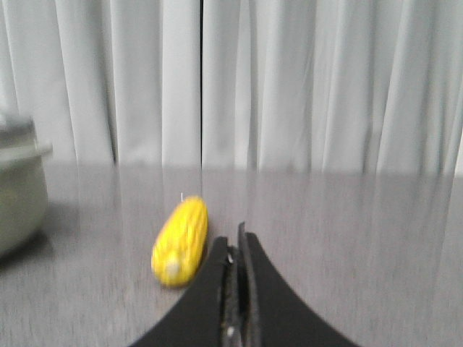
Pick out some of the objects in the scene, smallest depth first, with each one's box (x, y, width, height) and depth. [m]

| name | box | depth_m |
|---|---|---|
| yellow corn cob | [151, 197, 57, 89] | 0.347 |
| white curtain | [0, 0, 463, 174] | 0.738 |

